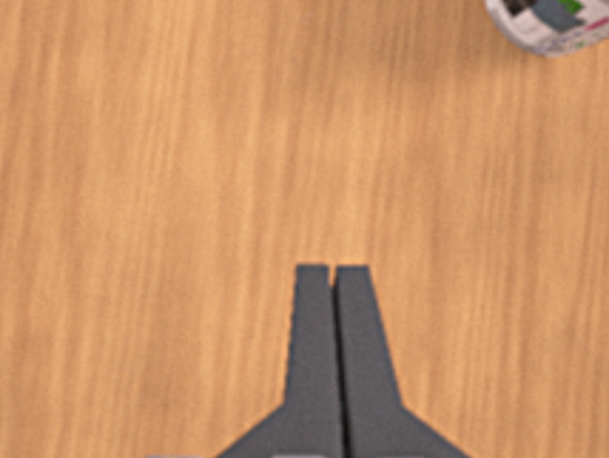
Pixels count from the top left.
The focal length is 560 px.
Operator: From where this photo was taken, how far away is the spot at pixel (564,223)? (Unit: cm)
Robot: 27.8
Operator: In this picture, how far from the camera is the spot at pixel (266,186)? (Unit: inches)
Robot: 9.9
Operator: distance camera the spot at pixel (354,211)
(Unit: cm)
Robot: 26.0
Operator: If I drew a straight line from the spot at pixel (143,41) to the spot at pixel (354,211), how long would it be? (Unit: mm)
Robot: 122
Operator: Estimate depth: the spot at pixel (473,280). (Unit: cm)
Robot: 27.1
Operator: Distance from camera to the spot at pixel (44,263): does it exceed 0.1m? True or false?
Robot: True.
